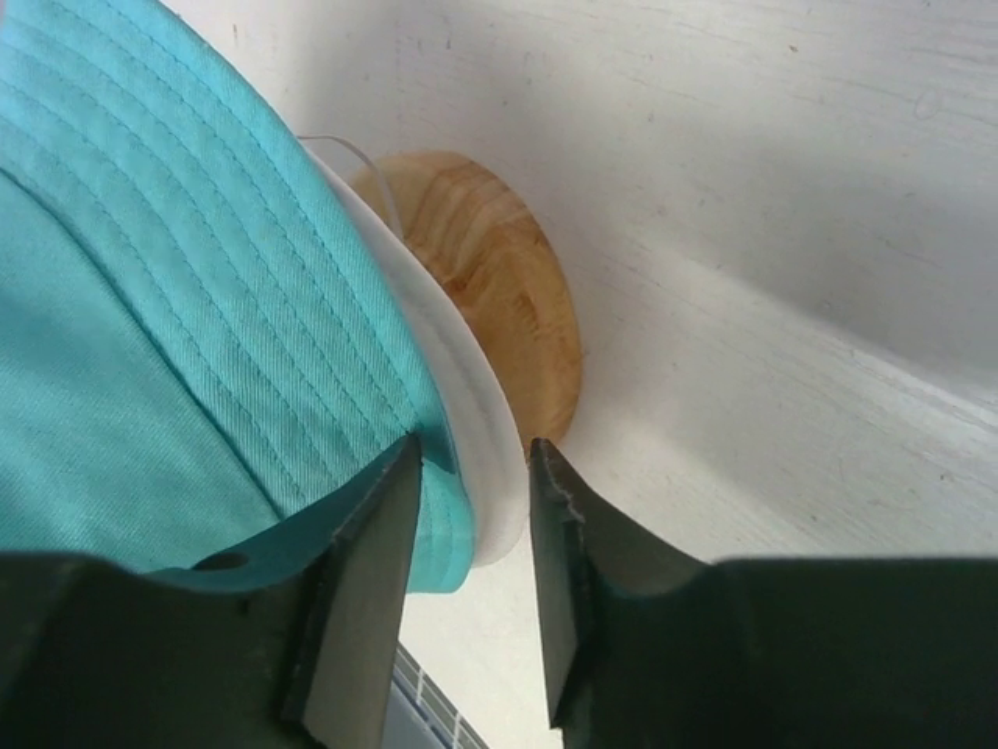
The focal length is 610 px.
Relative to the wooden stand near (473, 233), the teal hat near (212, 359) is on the left in the image.
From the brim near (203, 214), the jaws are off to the right as seen in the photo.
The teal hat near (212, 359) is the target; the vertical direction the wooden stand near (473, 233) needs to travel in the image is down.
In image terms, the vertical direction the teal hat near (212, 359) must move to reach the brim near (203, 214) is up.
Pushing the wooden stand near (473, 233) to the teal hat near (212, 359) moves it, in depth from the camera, closer
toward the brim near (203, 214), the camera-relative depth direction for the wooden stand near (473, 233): closer
